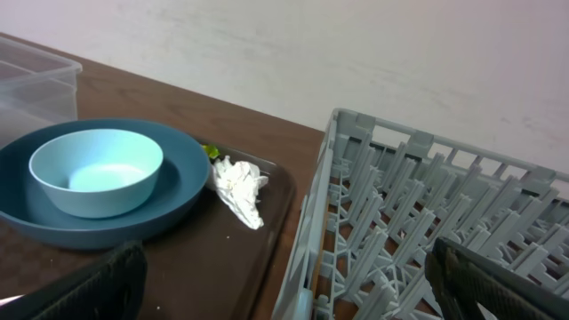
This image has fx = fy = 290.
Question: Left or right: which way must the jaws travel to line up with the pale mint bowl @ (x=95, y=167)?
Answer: It's left for the pale mint bowl @ (x=95, y=167).

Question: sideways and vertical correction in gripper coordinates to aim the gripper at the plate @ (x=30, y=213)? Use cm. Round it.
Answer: Move the gripper 24 cm to the left and 9 cm down.

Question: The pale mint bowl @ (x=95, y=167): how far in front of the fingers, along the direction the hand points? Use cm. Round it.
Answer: Looks like 23 cm.

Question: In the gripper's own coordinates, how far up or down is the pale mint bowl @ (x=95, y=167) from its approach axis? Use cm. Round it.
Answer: You'd move 8 cm down.

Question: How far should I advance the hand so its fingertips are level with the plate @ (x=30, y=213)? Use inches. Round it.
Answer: I'd say 6 in.

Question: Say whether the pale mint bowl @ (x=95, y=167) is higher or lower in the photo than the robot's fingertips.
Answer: In the photo, the pale mint bowl @ (x=95, y=167) appears higher than the robot's fingertips.

